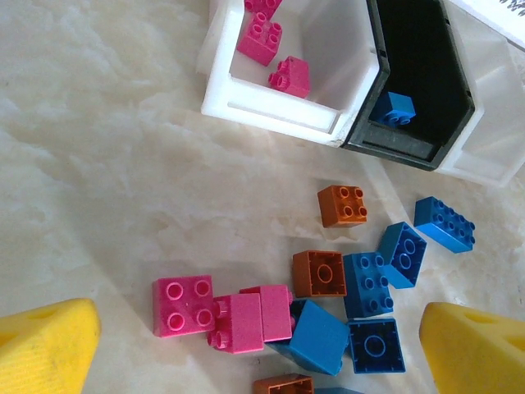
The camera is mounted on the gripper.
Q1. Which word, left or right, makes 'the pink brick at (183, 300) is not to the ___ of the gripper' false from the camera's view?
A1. left

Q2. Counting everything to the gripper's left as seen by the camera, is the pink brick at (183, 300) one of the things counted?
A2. yes

